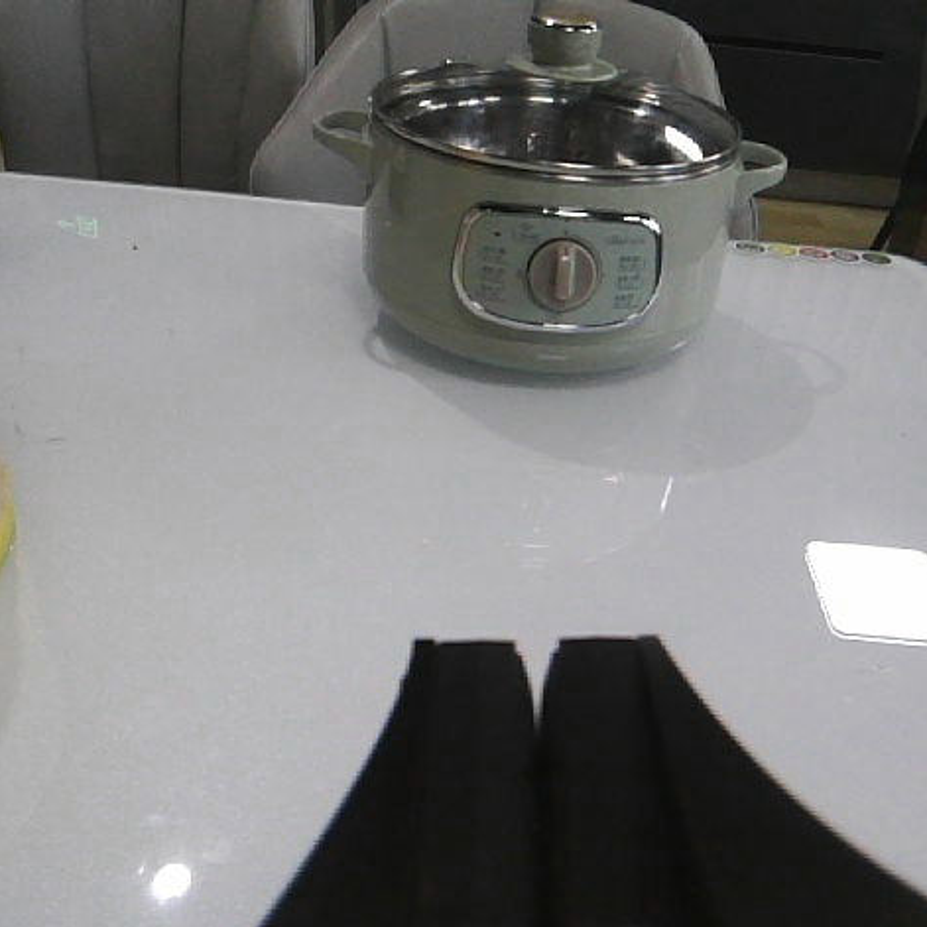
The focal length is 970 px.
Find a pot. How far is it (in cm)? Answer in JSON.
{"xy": [554, 197], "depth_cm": 53.5}
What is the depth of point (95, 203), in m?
0.798
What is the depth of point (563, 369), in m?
0.597
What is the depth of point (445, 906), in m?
0.077
